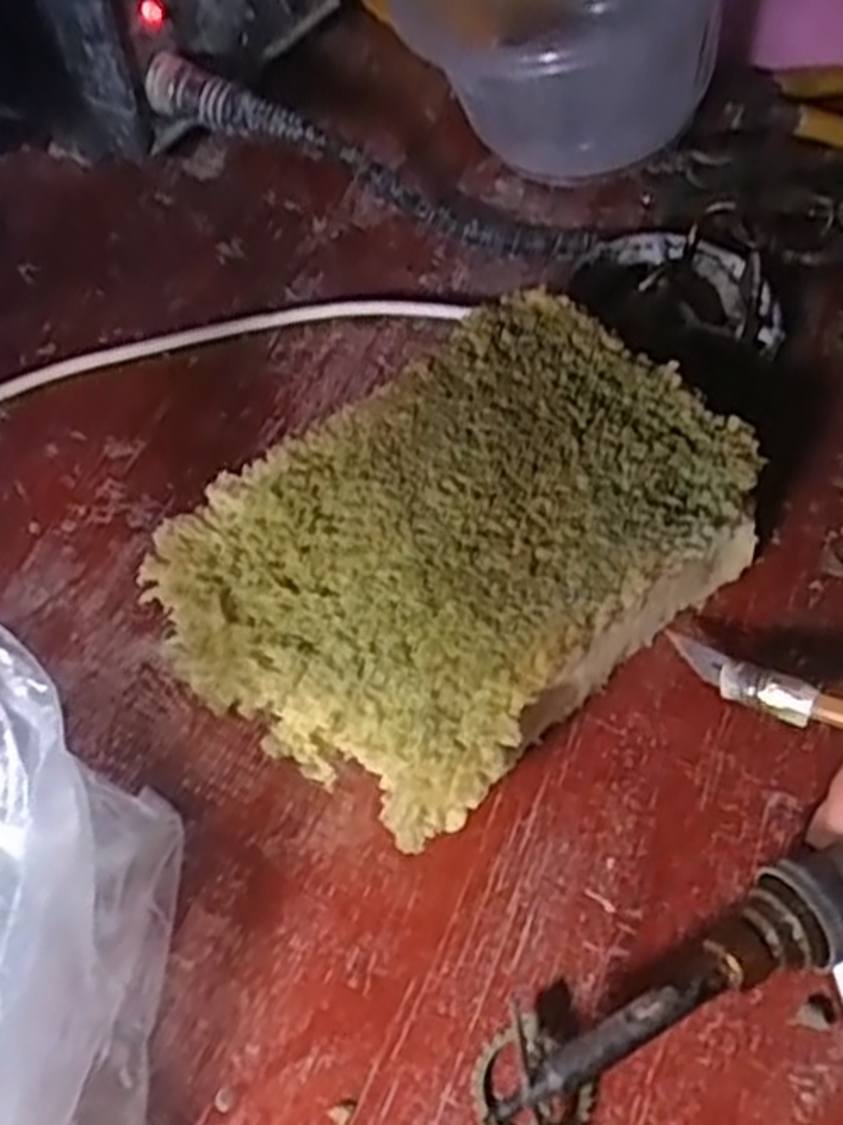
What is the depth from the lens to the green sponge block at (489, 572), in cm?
27.3
